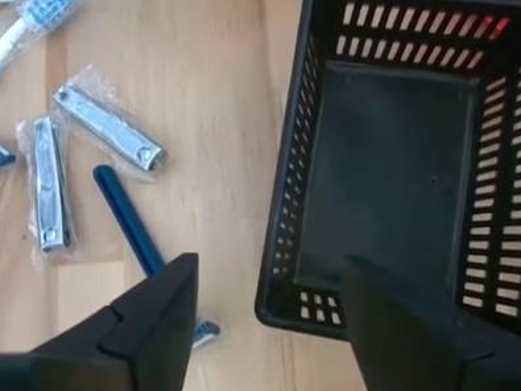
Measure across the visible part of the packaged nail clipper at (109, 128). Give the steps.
True span ≈ 2.8 cm
Edge pixels: (94, 142), (129, 112)
Apparent span = √((129 - 94)² + (142 - 112)²) = 46 px
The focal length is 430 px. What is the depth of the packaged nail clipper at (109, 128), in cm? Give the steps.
Distance = focal length × true span / apparent span = 430 × 2.8 / 46 = 26.2 cm
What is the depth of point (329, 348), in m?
0.225
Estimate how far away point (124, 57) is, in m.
0.259
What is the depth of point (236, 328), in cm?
23.2
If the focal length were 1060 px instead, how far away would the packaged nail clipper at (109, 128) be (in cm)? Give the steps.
Distance = focal length × true span / apparent span = 1060 × 2.8 / 46 = 64.5 cm
